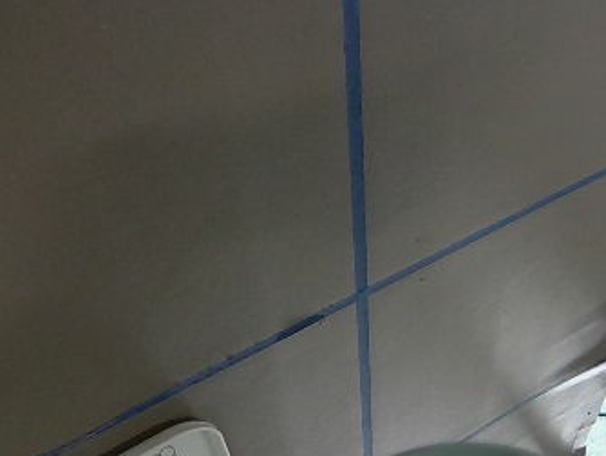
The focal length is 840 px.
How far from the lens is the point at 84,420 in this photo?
593mm

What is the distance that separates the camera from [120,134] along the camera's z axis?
441 mm

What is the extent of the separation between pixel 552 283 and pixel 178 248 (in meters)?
0.45

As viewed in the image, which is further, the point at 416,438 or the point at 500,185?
the point at 416,438

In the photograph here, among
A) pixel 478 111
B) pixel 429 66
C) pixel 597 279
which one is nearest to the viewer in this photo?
pixel 429 66

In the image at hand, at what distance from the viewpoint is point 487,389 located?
92.6 centimetres

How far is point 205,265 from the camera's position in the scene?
0.54m

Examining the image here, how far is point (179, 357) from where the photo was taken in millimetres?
597

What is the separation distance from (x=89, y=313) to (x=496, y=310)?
0.42 meters

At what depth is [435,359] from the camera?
0.80m

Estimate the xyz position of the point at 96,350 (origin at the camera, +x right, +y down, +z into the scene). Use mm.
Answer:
(-128, 77, 549)

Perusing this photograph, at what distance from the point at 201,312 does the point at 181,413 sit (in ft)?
0.37

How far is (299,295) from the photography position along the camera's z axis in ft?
2.03

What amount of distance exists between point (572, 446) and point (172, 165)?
99.1 centimetres

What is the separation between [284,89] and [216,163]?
58 mm

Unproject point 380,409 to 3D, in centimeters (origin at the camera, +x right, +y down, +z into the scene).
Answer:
(7.6, 17.8, 82.1)

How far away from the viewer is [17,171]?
42.7cm

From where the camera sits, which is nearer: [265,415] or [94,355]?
[94,355]

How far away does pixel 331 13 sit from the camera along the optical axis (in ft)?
1.48

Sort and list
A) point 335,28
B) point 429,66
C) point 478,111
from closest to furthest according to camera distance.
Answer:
point 335,28 → point 429,66 → point 478,111

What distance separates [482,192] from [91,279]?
0.30 metres

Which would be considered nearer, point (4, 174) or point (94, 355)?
point (4, 174)

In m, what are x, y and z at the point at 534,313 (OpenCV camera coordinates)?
(0.240, 0.090, 0.853)
